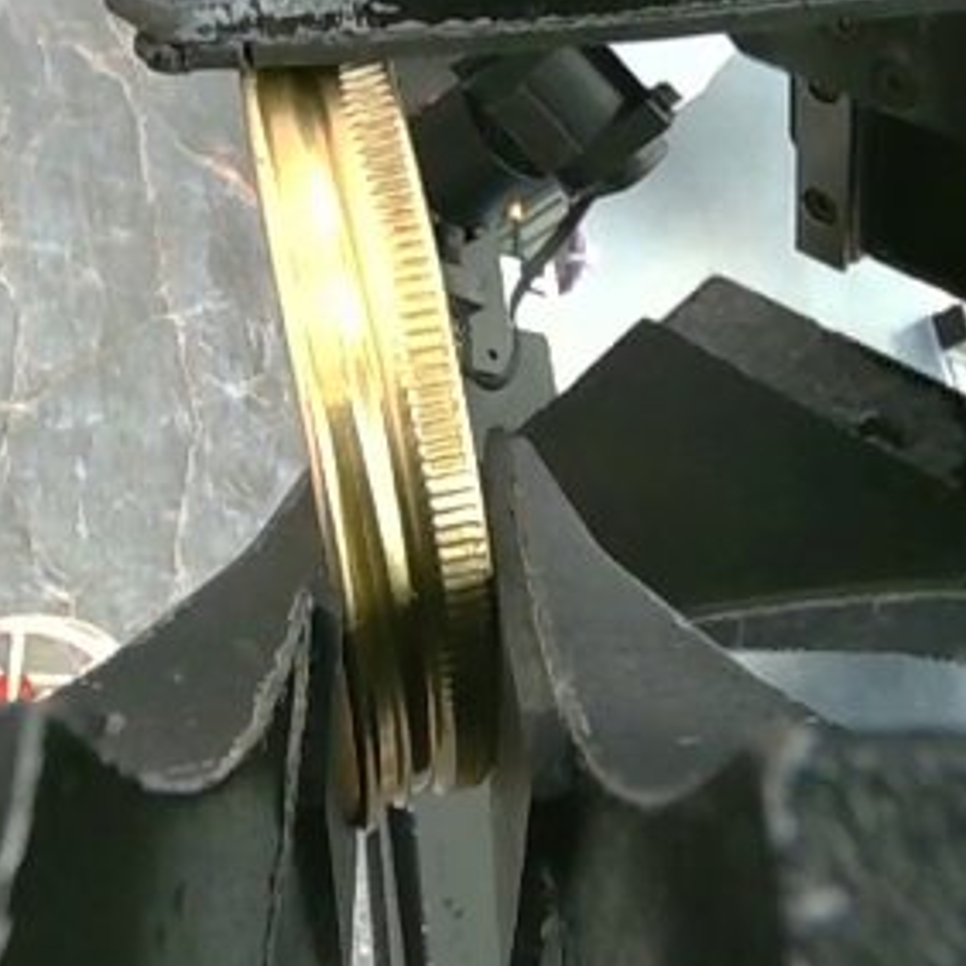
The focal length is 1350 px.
Quick check: the gold lid wider than 3 cm? Write 1 for yes and 0 for no.
0
What's the distance from my viewpoint to the gold lid, in cm?
10.5
Give me the longest visible dimension of the gold lid. Measure in cm.
6.0
